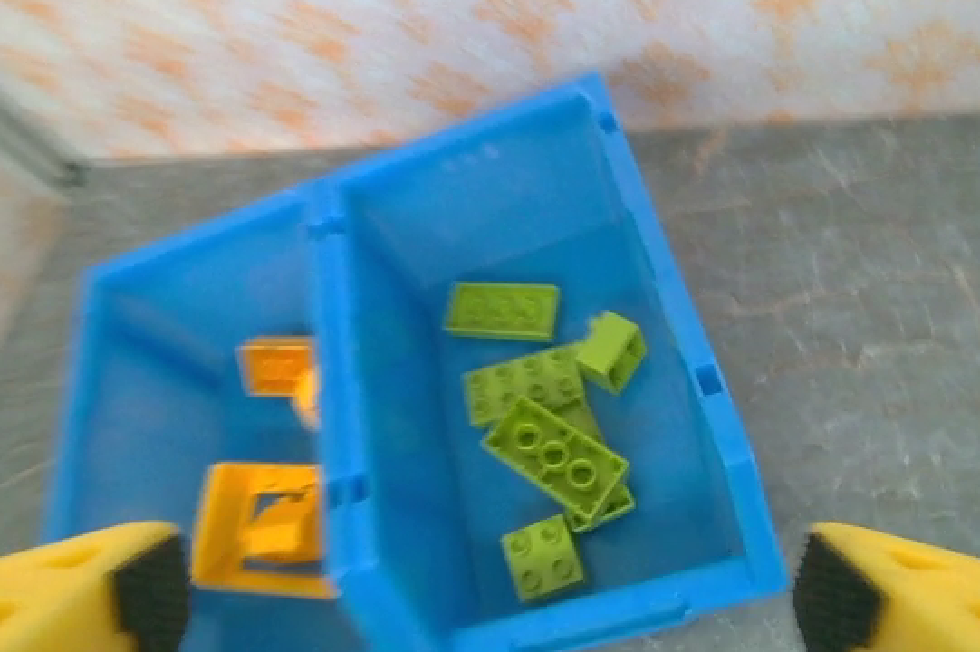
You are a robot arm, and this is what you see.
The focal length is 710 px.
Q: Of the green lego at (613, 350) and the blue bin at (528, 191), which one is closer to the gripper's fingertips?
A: the green lego
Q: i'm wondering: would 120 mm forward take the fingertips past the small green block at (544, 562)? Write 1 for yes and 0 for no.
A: 0
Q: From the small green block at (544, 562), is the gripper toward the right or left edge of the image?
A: left
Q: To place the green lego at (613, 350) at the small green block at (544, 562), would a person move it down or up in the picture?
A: down
